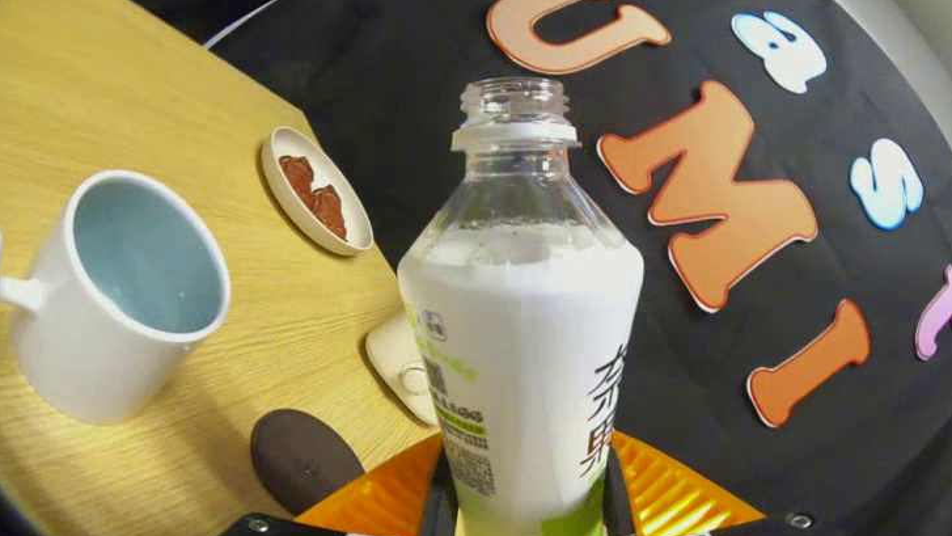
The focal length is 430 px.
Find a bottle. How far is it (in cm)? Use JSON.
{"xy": [521, 344], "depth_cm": 8.2}
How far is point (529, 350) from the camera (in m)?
0.082
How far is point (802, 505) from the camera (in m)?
0.593
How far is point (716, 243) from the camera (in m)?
0.614
